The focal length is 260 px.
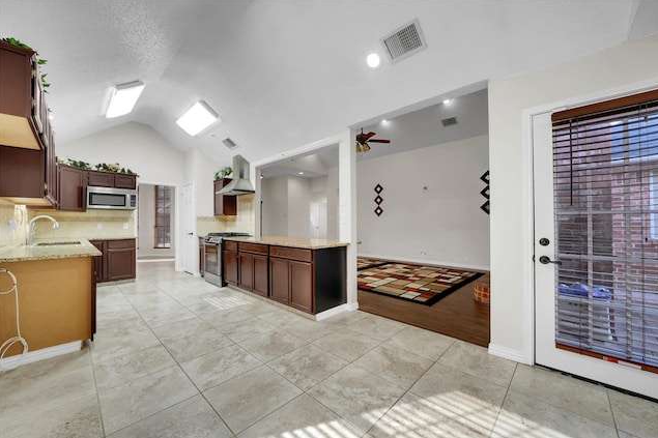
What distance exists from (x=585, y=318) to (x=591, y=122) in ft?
4.84

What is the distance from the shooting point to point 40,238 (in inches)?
190

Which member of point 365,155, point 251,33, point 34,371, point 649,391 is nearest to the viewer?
point 649,391

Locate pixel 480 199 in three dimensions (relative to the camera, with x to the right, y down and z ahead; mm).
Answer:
(3518, -454, 6144)

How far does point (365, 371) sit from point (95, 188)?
5.87 metres

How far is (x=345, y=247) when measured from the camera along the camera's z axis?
370 cm

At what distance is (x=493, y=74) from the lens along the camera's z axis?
2331 mm

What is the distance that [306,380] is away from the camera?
2.00m

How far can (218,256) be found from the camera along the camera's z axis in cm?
499

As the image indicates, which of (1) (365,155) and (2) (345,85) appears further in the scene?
(1) (365,155)

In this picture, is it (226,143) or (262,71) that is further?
(226,143)

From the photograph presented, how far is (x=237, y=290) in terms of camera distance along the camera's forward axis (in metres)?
4.71

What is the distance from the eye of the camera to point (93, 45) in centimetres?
256

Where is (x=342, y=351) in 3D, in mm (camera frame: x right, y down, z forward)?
(126, 1236, 2464)

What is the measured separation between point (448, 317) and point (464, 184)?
4.13m

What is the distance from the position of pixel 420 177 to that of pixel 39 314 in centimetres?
724

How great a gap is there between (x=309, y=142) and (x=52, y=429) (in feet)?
12.2

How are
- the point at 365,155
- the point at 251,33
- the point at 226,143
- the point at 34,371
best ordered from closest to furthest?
the point at 34,371, the point at 251,33, the point at 226,143, the point at 365,155

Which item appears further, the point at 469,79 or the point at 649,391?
the point at 469,79

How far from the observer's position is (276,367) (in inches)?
86.3

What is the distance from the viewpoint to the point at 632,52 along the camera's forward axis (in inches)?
71.8

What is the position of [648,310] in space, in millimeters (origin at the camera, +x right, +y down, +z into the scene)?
(2156, 617, 1784)

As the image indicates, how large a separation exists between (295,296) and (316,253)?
0.69 metres
